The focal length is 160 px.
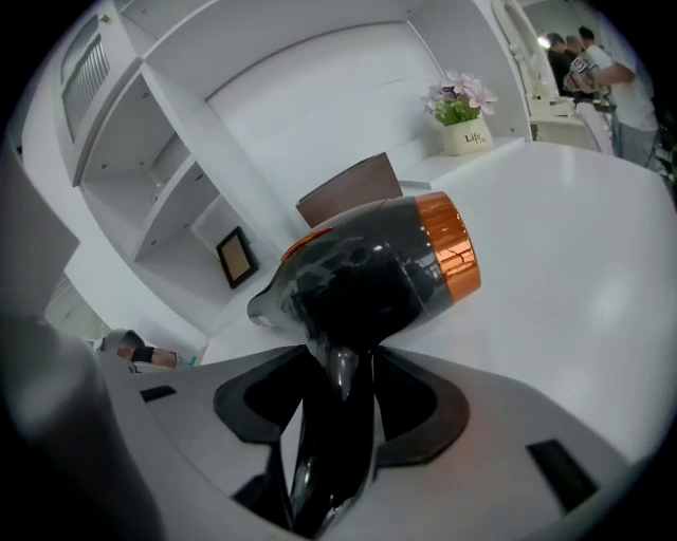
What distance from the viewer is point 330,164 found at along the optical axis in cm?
39.8

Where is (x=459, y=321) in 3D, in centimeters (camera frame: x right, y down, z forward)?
(8.8, 3.8, 9.8)

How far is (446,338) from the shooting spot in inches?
3.78

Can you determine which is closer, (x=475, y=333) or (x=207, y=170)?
(x=475, y=333)

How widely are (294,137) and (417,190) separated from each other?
0.341 metres

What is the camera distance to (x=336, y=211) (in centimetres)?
29.3

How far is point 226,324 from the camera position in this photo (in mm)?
302

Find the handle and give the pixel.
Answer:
(336, 453)

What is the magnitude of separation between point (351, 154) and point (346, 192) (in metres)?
0.213

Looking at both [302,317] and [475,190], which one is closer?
[302,317]

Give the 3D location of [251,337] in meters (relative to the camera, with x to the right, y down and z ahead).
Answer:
(-0.137, 0.106, 0.218)

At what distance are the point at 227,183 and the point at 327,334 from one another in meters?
0.243

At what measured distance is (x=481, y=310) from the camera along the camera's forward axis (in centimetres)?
9.3

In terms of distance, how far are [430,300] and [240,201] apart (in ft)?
0.841

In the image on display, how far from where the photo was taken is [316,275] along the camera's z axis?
0.085 m

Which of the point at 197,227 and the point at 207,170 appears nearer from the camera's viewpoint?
the point at 207,170

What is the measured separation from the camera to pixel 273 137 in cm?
33.5

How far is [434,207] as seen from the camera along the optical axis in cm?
6.2
